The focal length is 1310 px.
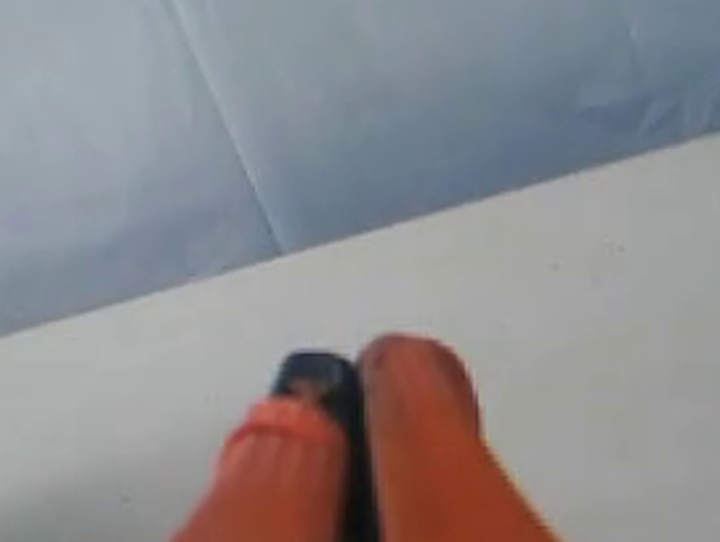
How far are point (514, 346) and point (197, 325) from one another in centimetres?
20.2

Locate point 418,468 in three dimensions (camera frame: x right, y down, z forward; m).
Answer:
(0.004, 0.014, 0.094)

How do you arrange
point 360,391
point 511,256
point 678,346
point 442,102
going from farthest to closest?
1. point 442,102
2. point 511,256
3. point 678,346
4. point 360,391

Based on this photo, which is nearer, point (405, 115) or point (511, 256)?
point (511, 256)

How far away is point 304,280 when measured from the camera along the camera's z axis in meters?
0.724

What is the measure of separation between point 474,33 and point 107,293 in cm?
30.4

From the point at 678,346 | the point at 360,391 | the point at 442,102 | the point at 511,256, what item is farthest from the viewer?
the point at 442,102

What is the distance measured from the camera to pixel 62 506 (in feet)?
2.015

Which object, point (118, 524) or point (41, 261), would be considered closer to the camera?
point (118, 524)

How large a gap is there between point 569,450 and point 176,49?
15.47 inches

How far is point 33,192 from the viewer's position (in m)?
0.851

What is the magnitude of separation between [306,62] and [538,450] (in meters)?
0.346

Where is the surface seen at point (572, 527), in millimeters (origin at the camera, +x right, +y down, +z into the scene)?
(75, 90, 482)

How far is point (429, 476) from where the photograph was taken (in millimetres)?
93

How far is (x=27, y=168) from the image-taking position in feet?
2.766

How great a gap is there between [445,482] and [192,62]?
2.389 ft

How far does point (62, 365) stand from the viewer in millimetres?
739

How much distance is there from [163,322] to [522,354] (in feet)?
0.781

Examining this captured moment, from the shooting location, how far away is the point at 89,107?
2.687 ft

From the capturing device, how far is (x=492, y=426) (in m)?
0.550

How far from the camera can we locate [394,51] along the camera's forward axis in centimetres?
78.4

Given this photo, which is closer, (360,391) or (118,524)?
(360,391)

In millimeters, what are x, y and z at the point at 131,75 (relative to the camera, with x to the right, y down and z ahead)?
(-142, -121, 805)
